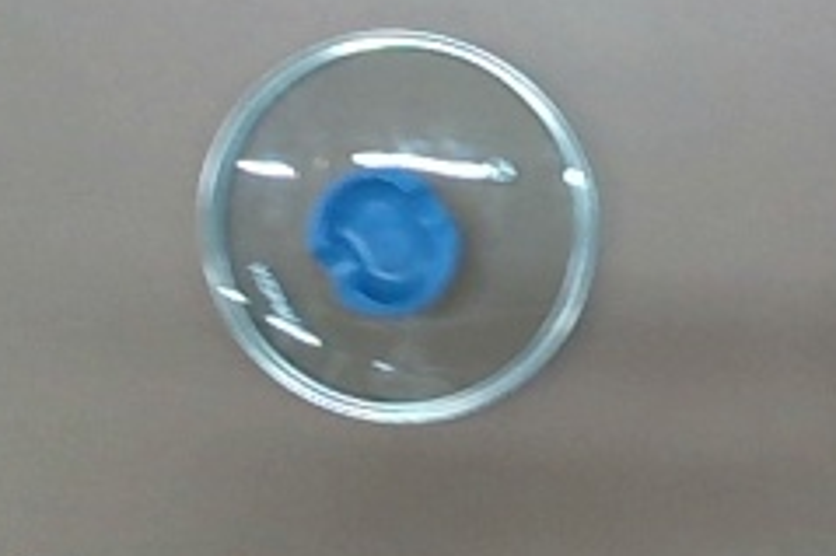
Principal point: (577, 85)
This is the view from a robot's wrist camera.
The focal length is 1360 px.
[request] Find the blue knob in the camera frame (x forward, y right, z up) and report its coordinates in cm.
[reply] 54.1, -7.8, -5.7
